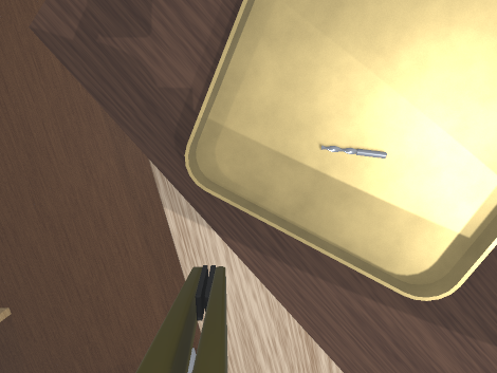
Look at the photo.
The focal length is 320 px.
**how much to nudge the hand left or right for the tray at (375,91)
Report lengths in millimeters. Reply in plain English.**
The lateral move that lines the hand up with the tray at (375,91) is 127 mm to the right.

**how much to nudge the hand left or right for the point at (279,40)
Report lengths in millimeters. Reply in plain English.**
The lateral move that lines the hand up with the point at (279,40) is 40 mm to the right.

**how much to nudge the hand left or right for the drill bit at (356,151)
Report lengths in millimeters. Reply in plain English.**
The lateral move that lines the hand up with the drill bit at (356,151) is 114 mm to the right.

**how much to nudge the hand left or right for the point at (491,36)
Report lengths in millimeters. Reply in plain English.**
The lateral move that lines the hand up with the point at (491,36) is 210 mm to the right.

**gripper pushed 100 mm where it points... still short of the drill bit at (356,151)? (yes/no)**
yes

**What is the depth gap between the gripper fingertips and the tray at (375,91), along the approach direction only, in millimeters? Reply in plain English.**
Looking down the gripper's axis, the fingertips are behind the tray at (375,91) by 215 mm.

